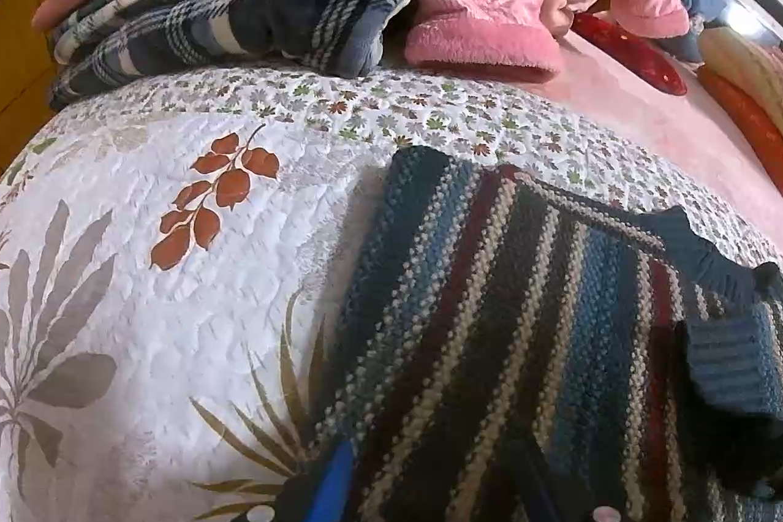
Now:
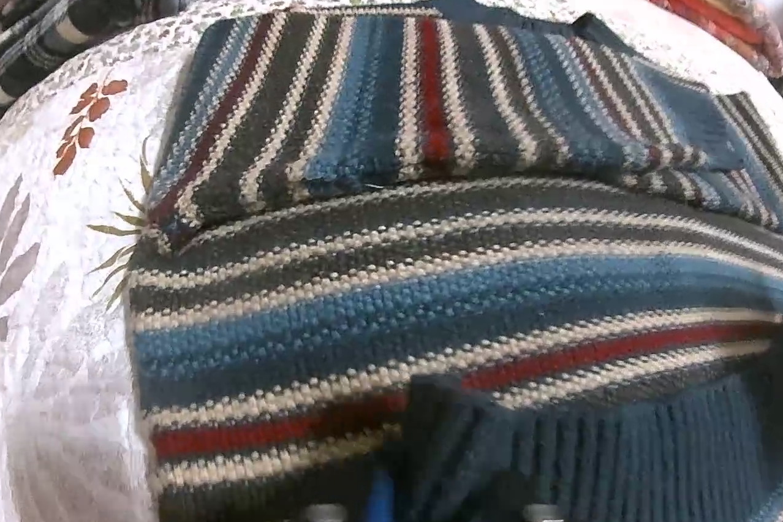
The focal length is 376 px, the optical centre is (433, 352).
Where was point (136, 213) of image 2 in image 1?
[269, 429]
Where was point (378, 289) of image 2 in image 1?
out of view
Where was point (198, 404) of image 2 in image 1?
out of view
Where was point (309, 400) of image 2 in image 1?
out of view
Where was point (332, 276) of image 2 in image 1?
out of view
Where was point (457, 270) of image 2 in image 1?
out of view
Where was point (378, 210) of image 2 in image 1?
out of view
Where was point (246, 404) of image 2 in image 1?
out of view
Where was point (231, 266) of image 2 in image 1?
out of view
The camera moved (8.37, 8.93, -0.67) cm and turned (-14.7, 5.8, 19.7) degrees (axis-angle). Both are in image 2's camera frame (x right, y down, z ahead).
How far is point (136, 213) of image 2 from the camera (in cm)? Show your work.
In image 1: (269, 429)
Lens distortion: too large to triangulate
Depth by eye ≈ 13.5 cm
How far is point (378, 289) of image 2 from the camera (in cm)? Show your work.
In image 1: out of view, so can't triangulate
Depth by eye ≈ 13.7 cm
